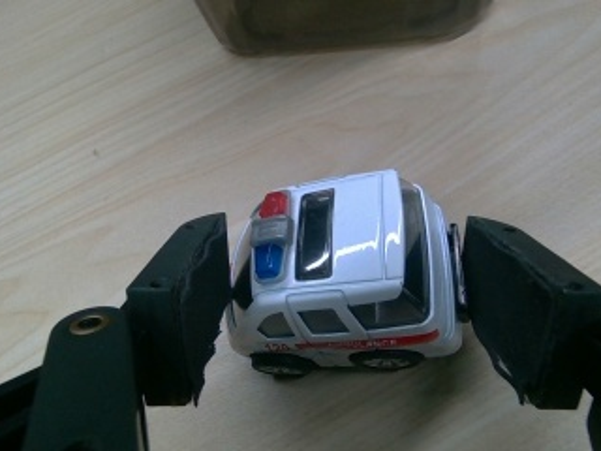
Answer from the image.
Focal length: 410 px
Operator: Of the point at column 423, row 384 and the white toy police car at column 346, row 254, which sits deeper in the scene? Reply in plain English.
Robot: The point at column 423, row 384 sits farther back.
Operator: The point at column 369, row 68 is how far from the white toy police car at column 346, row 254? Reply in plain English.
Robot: Straight line: 11.7 cm.
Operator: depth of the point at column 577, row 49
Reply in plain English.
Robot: Looks like 15.2 cm.
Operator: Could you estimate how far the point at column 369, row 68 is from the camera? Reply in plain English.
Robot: 17.2 cm.
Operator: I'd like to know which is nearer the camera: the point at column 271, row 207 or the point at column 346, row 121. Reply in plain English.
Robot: The point at column 271, row 207.
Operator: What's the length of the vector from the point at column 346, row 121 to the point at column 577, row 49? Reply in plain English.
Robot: Somewhere around 9.2 cm.
